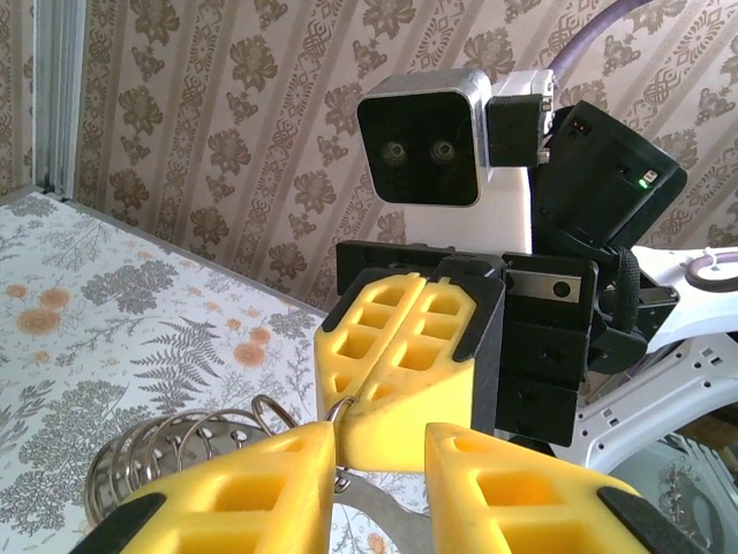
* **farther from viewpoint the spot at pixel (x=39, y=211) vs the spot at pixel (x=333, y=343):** the spot at pixel (x=39, y=211)
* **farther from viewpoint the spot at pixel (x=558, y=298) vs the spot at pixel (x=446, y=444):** the spot at pixel (x=558, y=298)
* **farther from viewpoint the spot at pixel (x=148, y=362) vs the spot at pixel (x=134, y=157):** the spot at pixel (x=134, y=157)
